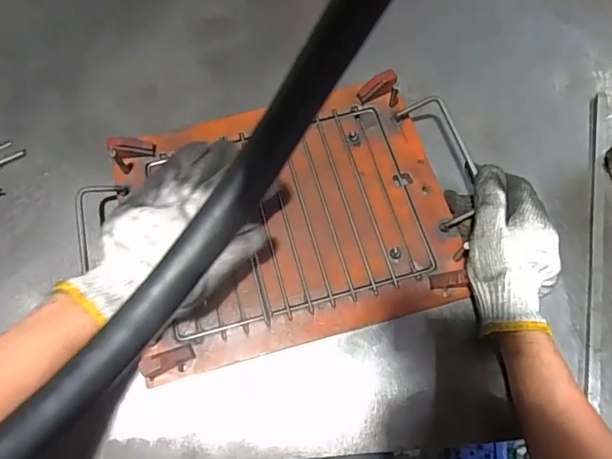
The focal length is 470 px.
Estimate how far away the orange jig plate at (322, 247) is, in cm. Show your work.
Edges: (117, 183), (442, 105)
Actual span ≈ 32.1 cm
Apparent span = √((442 - 117)² + (183 - 105)²) = 334 px
Distance from the camera = focal length · actual span / apparent span = 470 · 32.1 / 334 = 45.2 cm
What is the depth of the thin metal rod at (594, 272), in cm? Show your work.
Edges: (598, 93), (592, 404)
Actual span ≈ 30.1 cm
Apparent span = √((598 - 592)² + (404 - 93)²) = 311 px
Distance from the camera = focal length · actual span / apparent span = 470 · 30.1 / 311 = 45.5 cm
